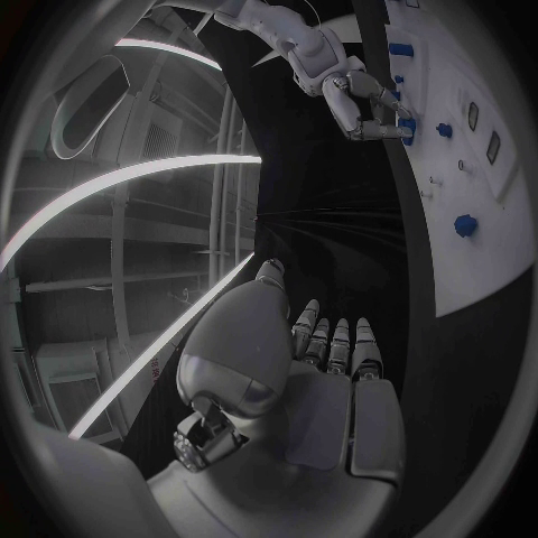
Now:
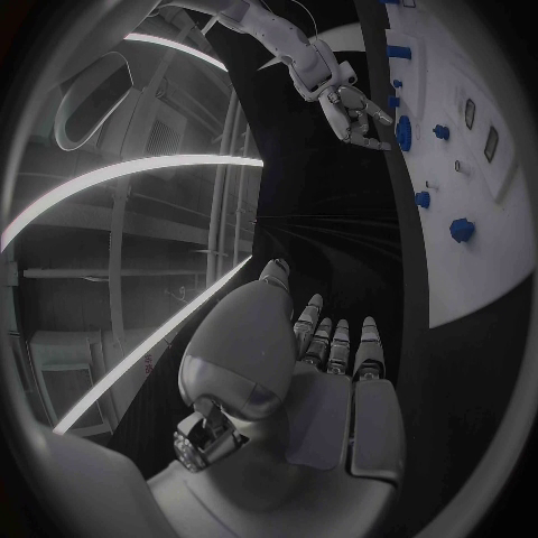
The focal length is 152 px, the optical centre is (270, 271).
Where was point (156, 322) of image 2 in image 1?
[160, 325]
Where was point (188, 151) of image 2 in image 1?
[185, 153]
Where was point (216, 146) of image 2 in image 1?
[213, 145]
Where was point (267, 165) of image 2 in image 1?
[265, 161]
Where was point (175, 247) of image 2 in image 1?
[176, 249]
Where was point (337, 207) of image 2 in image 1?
[338, 200]
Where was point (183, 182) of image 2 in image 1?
[181, 184]
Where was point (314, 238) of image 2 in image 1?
[316, 232]
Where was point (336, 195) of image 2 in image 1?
[336, 188]
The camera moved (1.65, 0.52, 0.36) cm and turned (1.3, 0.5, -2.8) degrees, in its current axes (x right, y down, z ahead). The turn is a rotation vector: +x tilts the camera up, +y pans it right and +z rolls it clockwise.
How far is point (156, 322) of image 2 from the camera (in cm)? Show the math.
Match in image 1: (160, 325)
Lens distortion: too large to triangulate
Depth ≈ 199.4 cm
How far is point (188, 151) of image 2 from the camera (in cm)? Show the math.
Match in image 1: (185, 153)
Lens distortion: too large to triangulate
Depth ≈ 199.8 cm
